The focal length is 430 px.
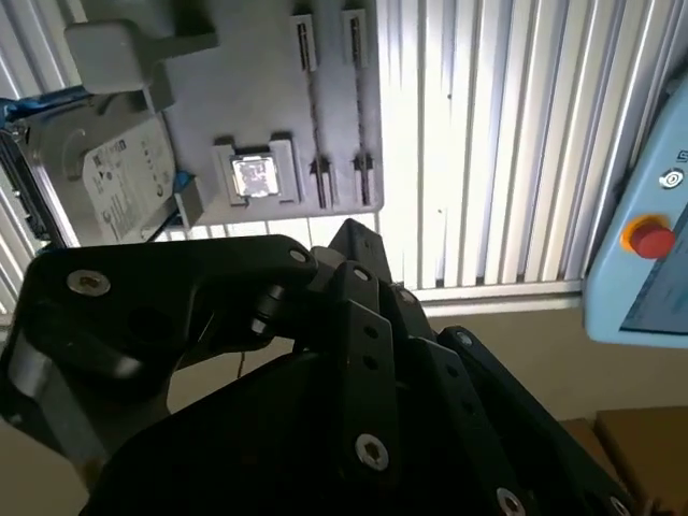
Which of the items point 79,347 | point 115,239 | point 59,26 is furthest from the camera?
point 59,26

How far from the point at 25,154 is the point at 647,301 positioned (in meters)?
0.487

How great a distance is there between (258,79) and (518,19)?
0.641 ft

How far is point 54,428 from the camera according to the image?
0.068 m

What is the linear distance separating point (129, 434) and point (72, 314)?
20 millimetres

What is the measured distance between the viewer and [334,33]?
0.303m

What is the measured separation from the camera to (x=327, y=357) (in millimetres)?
87

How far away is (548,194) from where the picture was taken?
14.68 inches

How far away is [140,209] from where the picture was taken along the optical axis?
293 millimetres

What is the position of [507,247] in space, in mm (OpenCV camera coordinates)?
(156, -9, 402)

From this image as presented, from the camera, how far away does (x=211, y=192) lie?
367mm

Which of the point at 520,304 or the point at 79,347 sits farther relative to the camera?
the point at 520,304

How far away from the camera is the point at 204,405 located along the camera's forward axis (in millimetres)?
67

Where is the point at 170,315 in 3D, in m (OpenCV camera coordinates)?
(-0.030, 0.010, 0.074)

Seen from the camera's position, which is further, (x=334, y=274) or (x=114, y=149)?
(x=114, y=149)

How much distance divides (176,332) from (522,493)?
0.202ft

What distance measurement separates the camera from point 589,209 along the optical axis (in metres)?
0.380

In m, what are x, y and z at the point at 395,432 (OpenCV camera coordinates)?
(0.008, 0.028, 0.068)

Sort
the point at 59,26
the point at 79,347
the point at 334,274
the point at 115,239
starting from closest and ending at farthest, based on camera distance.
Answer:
the point at 79,347, the point at 334,274, the point at 115,239, the point at 59,26

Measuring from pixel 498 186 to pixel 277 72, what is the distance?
0.207m

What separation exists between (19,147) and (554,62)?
349mm

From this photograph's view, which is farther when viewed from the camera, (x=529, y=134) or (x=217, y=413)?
(x=529, y=134)

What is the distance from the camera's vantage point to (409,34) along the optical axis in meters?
0.311
